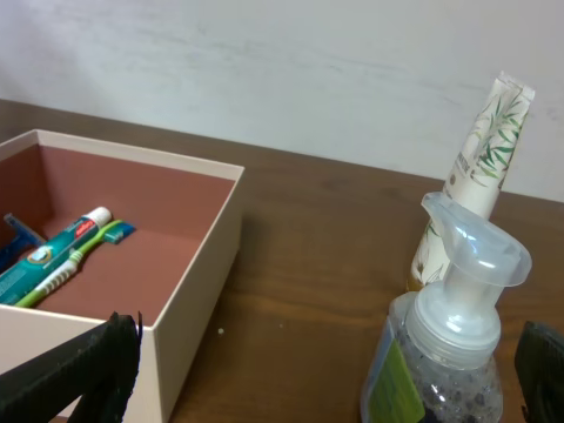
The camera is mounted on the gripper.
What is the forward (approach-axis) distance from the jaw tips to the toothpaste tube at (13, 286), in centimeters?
15.5 cm along the approach axis.
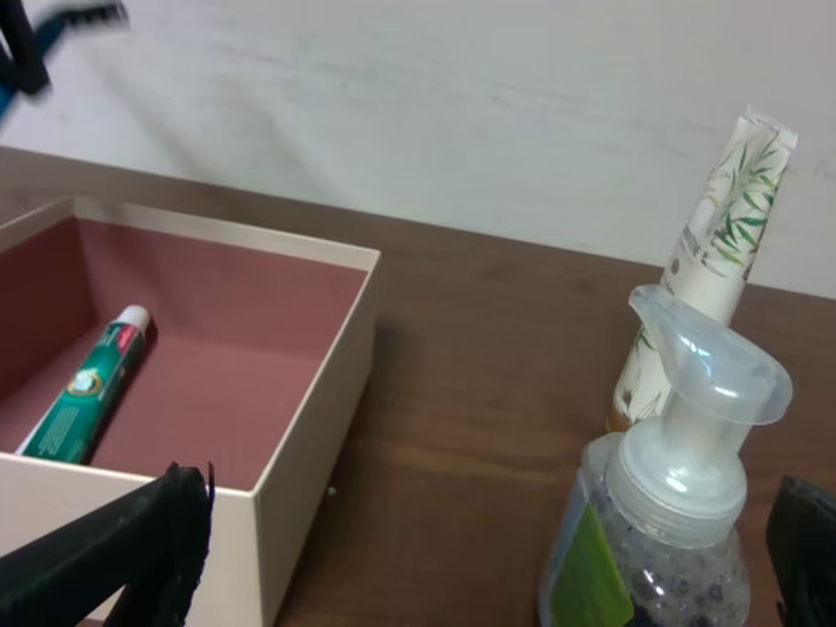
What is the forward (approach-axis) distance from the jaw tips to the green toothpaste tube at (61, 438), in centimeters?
15.2 cm along the approach axis.
